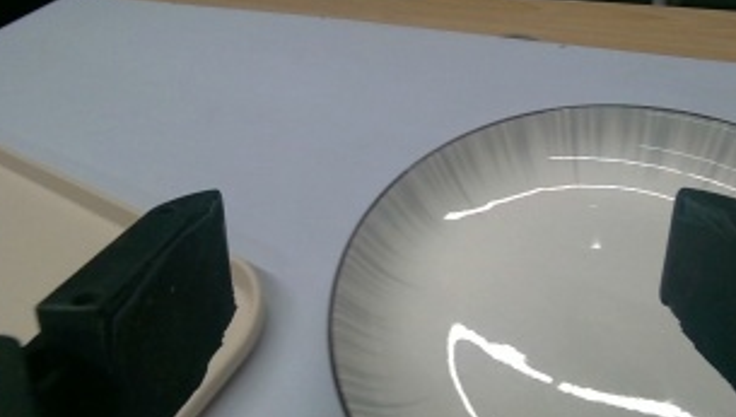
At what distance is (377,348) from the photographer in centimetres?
18.4

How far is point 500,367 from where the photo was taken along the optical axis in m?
0.181

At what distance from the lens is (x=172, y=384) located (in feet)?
0.249

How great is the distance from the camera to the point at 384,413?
0.164m

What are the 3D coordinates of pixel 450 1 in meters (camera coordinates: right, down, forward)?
(0.068, -0.172, 0.423)

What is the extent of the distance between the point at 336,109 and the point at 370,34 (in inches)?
3.51

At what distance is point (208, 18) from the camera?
46.6cm

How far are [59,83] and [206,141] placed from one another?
20.4 centimetres

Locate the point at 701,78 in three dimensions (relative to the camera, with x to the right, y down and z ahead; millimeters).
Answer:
(173, -68, 258)

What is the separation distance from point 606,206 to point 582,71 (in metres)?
0.106

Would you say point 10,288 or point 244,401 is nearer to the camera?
point 244,401

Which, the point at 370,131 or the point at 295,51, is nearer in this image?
the point at 370,131

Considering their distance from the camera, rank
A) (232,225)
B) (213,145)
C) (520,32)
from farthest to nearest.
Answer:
(520,32), (213,145), (232,225)

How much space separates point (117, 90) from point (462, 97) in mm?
272

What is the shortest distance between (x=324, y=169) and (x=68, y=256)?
0.137 metres

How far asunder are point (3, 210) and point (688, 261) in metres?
0.357

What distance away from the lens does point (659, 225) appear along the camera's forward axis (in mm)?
203

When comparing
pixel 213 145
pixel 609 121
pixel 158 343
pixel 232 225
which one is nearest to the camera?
pixel 158 343

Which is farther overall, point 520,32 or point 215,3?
point 215,3

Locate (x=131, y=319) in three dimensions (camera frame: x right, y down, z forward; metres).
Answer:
(-0.028, 0.013, 0.065)

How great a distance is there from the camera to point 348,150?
288mm

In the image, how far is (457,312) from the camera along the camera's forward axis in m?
0.200

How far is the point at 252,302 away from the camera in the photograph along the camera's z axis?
0.724 feet
